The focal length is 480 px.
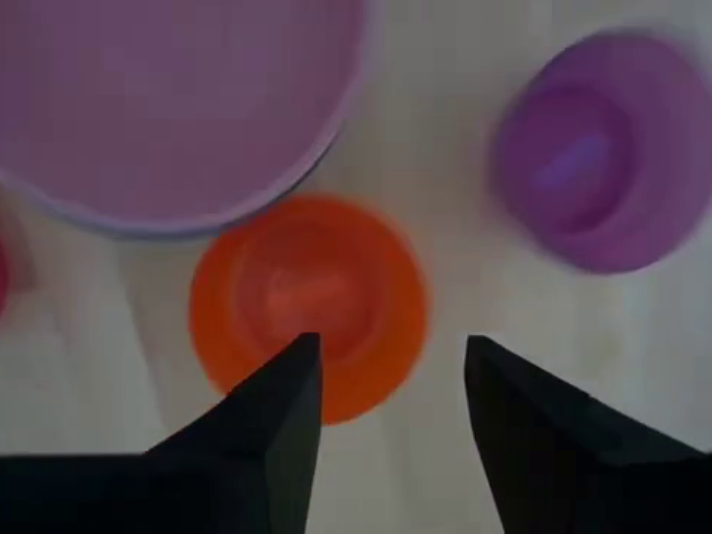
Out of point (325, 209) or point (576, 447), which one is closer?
point (576, 447)

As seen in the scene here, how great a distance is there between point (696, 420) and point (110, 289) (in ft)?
1.268

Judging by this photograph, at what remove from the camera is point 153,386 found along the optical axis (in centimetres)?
27.9

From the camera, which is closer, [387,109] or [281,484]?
[281,484]

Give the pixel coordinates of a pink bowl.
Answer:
(132, 104)

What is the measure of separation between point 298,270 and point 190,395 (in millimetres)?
99

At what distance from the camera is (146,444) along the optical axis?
0.285 m

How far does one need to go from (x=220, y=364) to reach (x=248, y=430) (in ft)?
0.717

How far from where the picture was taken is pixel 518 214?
0.285 m

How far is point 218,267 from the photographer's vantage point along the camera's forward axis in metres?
0.265

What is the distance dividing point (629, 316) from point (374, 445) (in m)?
0.182

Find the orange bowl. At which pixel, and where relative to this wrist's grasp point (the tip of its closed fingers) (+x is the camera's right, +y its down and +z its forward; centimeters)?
[310,303], offset (-3.3, 0.2, 17.0)

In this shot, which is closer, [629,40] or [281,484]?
[281,484]

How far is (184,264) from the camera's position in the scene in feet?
0.879

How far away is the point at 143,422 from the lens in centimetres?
28.2

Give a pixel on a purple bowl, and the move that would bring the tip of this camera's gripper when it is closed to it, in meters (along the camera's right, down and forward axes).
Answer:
(605, 149), offset (0.138, -0.087, 0.176)

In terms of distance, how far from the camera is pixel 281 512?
6.8cm

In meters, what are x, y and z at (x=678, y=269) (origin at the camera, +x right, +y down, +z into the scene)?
(0.203, 0.001, 0.311)

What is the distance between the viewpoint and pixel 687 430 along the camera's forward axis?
33.7 centimetres

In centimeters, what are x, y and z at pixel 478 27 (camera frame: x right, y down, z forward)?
(6.6, -13.0, 26.4)
